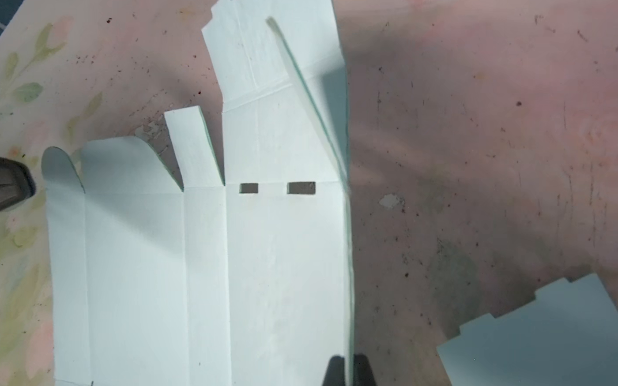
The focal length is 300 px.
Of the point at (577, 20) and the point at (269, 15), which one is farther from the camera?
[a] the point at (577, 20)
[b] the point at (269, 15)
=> a
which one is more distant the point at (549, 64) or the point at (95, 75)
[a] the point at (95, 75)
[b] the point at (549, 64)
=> a
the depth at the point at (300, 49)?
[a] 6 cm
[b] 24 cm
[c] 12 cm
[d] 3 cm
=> c
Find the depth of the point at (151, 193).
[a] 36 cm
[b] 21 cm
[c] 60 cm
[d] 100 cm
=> b
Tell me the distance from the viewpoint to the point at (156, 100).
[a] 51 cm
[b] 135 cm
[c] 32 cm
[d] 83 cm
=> c
